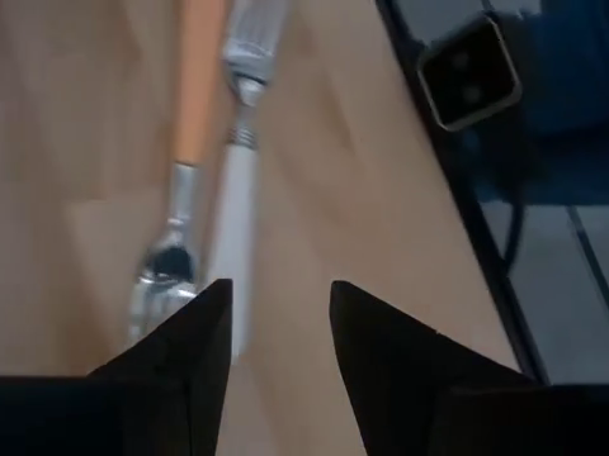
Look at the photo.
The sideways direction that takes the gripper toward the orange-handled fork at pixel (x=202, y=76) is left.
Vertical direction in the photo, the white-handled fork at pixel (x=234, y=189) to the orange-handled fork at pixel (x=202, y=76): up.
Direction to move the gripper sideways, away from the white-handled fork at pixel (x=234, y=189): right.
